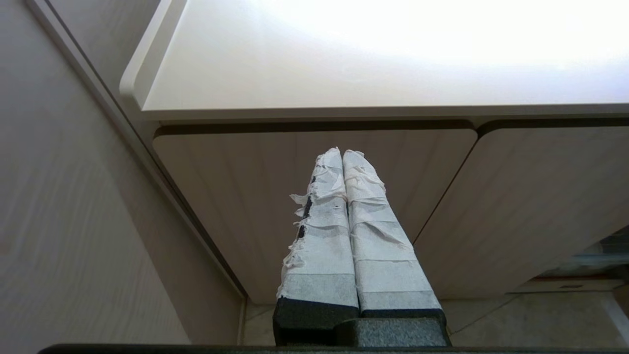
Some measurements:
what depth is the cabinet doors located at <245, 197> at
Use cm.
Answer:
roughly 51.8 centimetres
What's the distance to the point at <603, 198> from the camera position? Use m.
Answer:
roughly 0.548 metres
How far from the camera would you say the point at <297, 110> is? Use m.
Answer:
roughly 0.370 metres
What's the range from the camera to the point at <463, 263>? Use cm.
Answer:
roughly 80.1 centimetres
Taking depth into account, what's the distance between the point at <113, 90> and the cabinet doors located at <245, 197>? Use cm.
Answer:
roughly 23.2 centimetres
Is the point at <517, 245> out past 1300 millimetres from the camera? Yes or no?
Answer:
no
